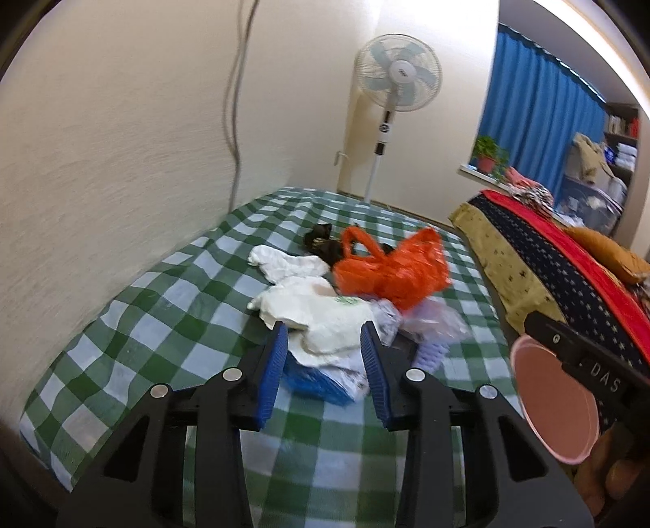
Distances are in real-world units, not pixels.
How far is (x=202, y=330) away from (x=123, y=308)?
0.091m

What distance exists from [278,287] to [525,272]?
2.149 ft

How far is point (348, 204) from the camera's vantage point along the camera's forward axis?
58.2cm

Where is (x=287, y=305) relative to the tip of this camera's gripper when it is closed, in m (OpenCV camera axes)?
(-0.031, -0.001, 0.076)

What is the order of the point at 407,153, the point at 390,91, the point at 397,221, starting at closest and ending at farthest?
the point at 397,221 < the point at 390,91 < the point at 407,153

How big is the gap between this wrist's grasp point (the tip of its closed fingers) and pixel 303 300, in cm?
8.8

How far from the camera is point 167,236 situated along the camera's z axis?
277 millimetres

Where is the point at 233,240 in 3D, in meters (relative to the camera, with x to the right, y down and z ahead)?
(-0.127, -0.035, 0.333)

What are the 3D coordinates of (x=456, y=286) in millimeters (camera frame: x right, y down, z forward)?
(212, 35, 366)

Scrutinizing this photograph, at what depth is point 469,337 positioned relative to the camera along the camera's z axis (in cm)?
26.9

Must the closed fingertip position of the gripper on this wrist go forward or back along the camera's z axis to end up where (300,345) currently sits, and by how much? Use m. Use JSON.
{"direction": "forward", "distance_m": 0.058}

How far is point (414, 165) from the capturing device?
4.670 feet

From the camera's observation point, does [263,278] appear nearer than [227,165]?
Yes

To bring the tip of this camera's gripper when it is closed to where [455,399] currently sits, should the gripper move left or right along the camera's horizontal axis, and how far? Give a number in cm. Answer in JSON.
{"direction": "right", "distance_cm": 4.1}

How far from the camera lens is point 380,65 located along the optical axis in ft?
2.950

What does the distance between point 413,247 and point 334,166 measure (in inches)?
44.56

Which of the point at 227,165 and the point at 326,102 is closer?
the point at 227,165

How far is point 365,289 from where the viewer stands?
229 mm

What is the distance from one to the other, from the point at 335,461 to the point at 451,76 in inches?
69.48

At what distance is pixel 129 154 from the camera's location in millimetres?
172

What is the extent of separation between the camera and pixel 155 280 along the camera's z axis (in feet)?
0.739

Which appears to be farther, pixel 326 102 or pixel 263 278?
pixel 326 102

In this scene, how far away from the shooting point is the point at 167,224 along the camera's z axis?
10.61 inches

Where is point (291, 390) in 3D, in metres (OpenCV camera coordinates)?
(-0.027, 0.103, 0.186)

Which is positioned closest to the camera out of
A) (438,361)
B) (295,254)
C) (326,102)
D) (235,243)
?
(438,361)

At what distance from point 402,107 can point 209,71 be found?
1175mm

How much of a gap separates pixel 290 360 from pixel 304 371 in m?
0.014
